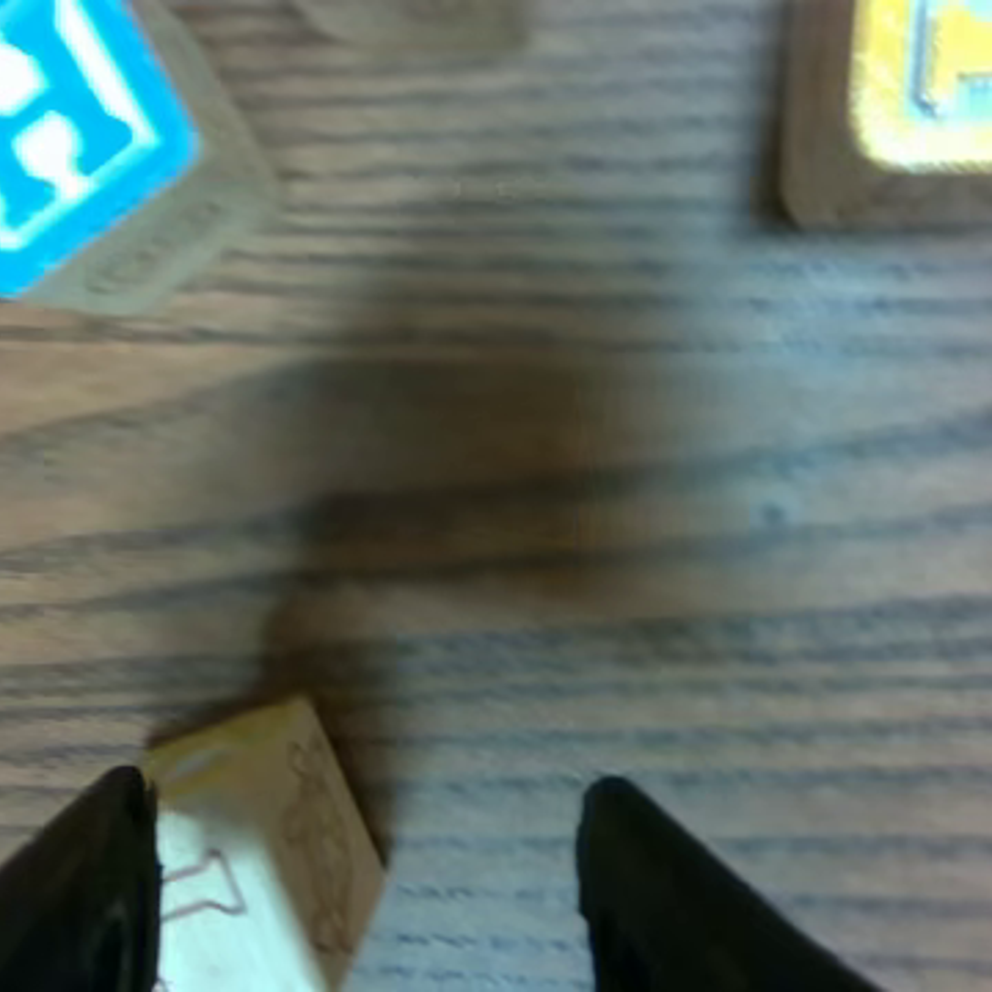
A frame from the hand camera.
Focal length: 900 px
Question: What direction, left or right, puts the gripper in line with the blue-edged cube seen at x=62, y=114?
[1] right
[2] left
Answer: 2

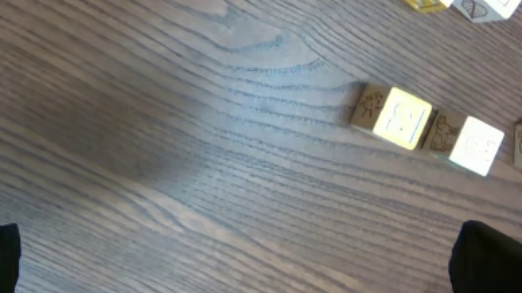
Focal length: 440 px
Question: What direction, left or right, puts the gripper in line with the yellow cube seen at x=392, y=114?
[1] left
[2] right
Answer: 2

